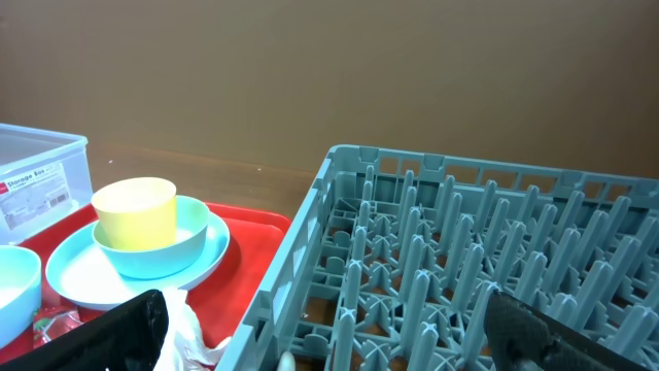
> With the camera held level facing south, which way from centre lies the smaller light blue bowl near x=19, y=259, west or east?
east
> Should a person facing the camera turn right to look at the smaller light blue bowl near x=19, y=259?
yes
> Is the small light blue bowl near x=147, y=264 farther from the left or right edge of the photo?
right
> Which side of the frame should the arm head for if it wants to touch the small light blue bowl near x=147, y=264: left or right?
left
